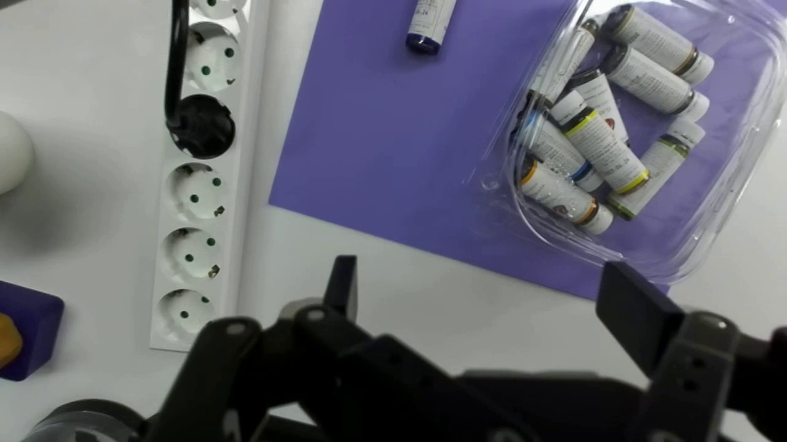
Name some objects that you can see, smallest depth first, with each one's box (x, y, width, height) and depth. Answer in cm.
1. black power plug: [165, 0, 70, 160], 26.2 cm
2. small paint bottle: [406, 0, 51, 55], 29.2 cm
3. white round object: [0, 112, 34, 83], 29.5 cm
4. small paint bottle: [550, 91, 99, 103], 30.2 cm
5. orange object: [0, 314, 23, 54], 30.2 cm
6. small paint bottle: [603, 4, 111, 81], 30.3 cm
7. white power strip: [149, 0, 120, 351], 30.5 cm
8. small paint bottle: [532, 19, 68, 87], 30.7 cm
9. small paint bottle: [601, 44, 109, 78], 30.7 cm
10. small paint bottle: [566, 68, 63, 77], 30.9 cm
11. white round object: [667, 117, 39, 32], 31.3 cm
12. small paint bottle: [519, 111, 85, 82], 31.3 cm
13. dark purple box: [0, 281, 65, 100], 31.3 cm
14. white round object: [681, 52, 33, 33], 31.4 cm
15. small paint bottle: [607, 118, 98, 102], 31.6 cm
16. white round object: [678, 91, 32, 31], 31.9 cm
17. small paint bottle: [519, 155, 95, 80], 32.0 cm
18. purple paper sheet: [270, 0, 330, 298], 32.8 cm
19. white round object: [582, 204, 32, 31], 33.0 cm
20. clear plastic container: [470, 0, 317, 284], 33.9 cm

